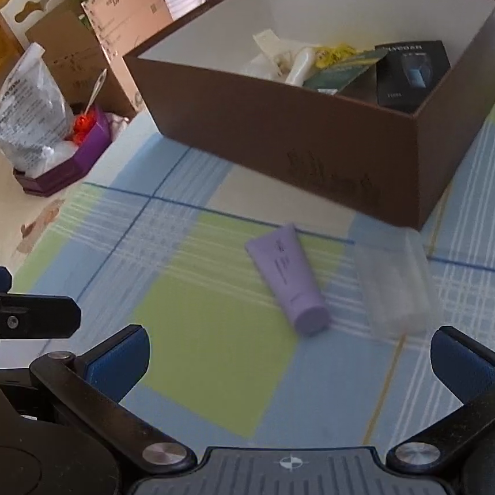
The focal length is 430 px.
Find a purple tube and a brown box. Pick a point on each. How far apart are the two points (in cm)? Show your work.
Purple tube: at (288, 280), depth ≈ 31.0 cm
Brown box: at (320, 150), depth ≈ 33.1 cm
Difference across the image ≈ 10.1 cm
Depth difference = 33.1 − 31.0 = 2.1 cm
Straight-line distance = √(difference across the image² + depth difference²) = √(10.1² + 2.1²) = 10.3 cm
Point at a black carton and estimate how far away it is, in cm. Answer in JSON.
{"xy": [412, 70], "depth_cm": 40.3}
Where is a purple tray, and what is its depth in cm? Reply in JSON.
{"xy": [61, 167], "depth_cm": 97.3}
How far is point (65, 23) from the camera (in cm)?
98.8
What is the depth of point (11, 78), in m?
0.93
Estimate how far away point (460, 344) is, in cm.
11.1
